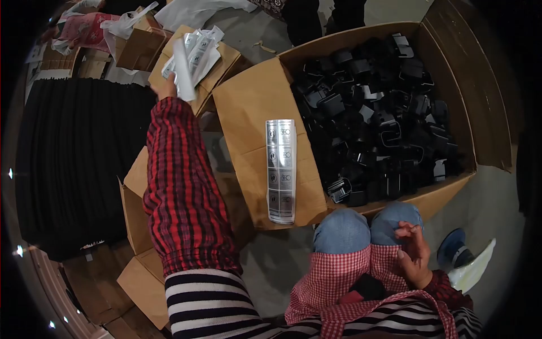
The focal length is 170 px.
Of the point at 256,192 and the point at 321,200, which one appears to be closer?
the point at 321,200

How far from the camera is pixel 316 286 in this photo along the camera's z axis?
33.9cm

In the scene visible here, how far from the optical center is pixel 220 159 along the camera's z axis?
2.804 ft

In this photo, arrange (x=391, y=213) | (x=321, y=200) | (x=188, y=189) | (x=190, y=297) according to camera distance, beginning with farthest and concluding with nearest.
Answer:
(x=321, y=200) → (x=391, y=213) → (x=188, y=189) → (x=190, y=297)

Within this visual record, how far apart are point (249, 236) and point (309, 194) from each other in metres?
0.424

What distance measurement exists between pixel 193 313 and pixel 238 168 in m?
0.464

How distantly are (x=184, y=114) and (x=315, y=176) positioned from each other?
0.363 m

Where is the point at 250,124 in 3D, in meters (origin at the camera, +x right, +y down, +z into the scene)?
(-0.049, -0.142, 0.499)

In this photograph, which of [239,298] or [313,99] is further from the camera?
[313,99]

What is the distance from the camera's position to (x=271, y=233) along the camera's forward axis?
2.691 feet

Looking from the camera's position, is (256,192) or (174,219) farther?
(256,192)

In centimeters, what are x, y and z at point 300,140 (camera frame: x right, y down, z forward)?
(9.2, -8.9, 46.5)

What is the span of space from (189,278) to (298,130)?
0.424 m

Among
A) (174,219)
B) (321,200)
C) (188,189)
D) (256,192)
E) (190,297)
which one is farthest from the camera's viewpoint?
(256,192)

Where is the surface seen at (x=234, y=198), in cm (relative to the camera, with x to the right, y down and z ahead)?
(-11.5, 9.1, 61.1)

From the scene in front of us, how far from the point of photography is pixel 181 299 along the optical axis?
0.381ft

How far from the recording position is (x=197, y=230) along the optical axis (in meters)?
0.160

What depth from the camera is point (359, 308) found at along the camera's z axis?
19.0cm

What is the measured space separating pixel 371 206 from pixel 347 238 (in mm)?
244

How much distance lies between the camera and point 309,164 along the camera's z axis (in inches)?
18.48

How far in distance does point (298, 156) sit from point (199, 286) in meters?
0.411

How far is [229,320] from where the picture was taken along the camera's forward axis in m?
0.111

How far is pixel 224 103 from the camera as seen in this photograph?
0.518 metres
